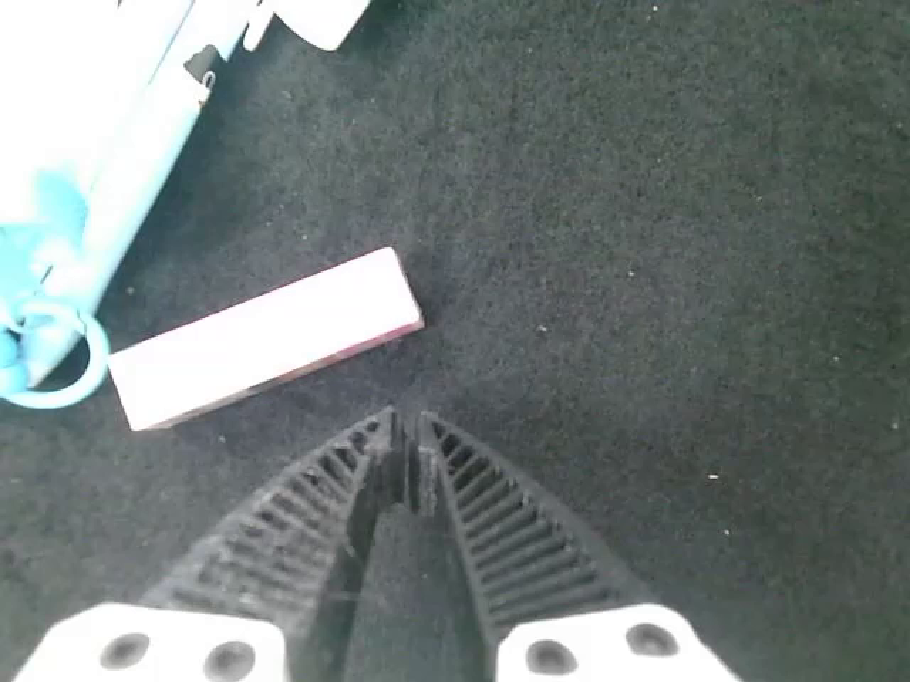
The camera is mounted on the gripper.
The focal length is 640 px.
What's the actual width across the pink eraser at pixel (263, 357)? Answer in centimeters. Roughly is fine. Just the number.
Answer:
2
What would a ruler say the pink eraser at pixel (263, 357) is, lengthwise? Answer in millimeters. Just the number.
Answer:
69
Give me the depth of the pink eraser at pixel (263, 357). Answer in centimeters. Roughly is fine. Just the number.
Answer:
14
